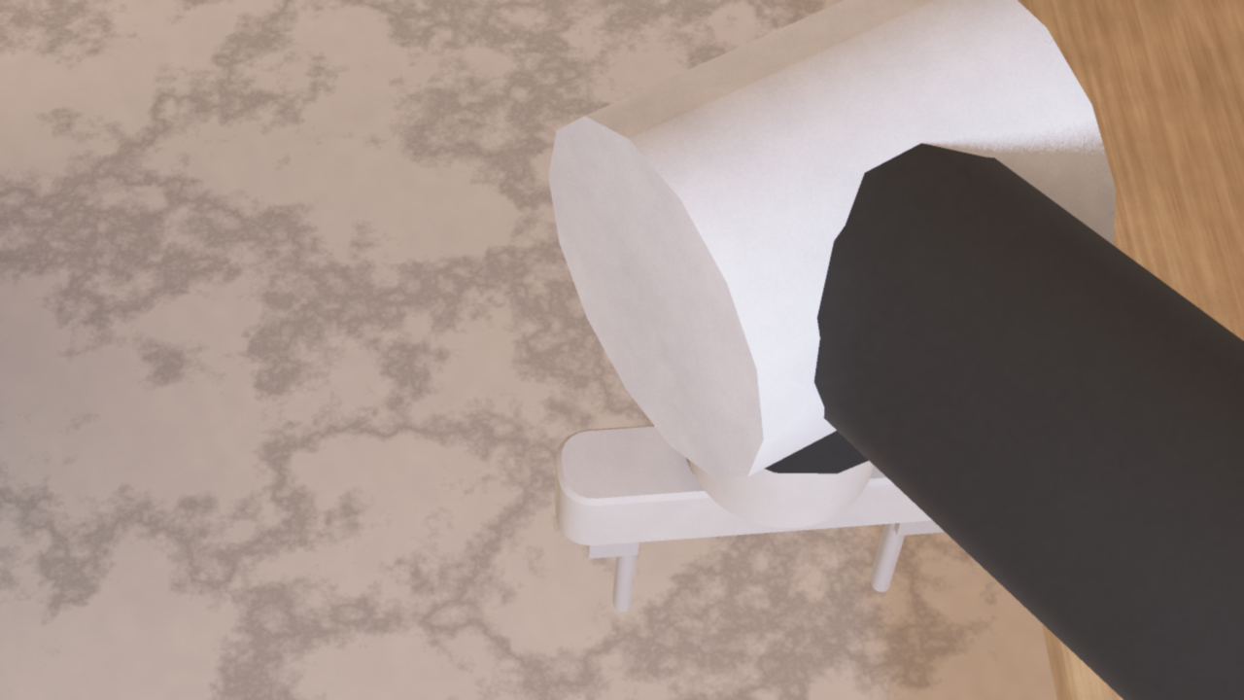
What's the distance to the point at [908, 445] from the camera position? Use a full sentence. In this image, the depth of the point at [908, 445] is roughly 534 mm.
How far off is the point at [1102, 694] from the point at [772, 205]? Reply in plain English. Straight-line distance, the point at [772, 205] to the point at [1102, 694]: 495 mm.
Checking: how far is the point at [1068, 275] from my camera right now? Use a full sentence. The camera depth at the point at [1068, 275] is 521 mm.
